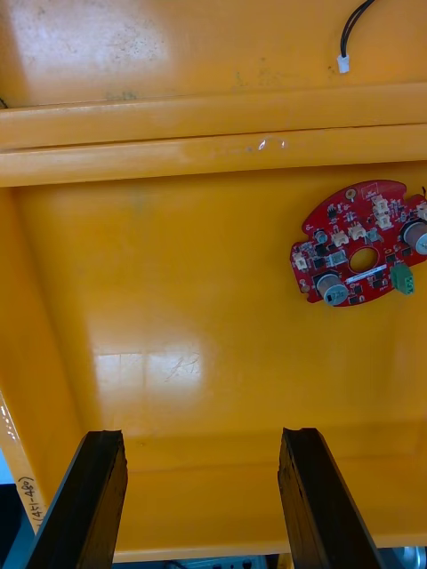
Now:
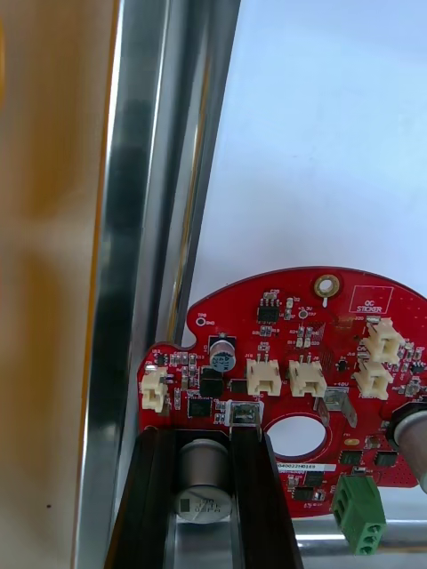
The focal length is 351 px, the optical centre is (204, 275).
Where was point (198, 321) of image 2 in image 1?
moved
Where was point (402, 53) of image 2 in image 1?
out of view
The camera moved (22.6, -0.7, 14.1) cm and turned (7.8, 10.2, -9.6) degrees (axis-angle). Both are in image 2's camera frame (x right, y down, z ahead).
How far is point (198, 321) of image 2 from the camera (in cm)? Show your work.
In image 1: it moved, so can't triangulate
Depth by eye ≈ 9.6 cm
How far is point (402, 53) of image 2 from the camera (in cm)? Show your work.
In image 1: out of view, so can't triangulate
Depth by eye ≈ 10.8 cm
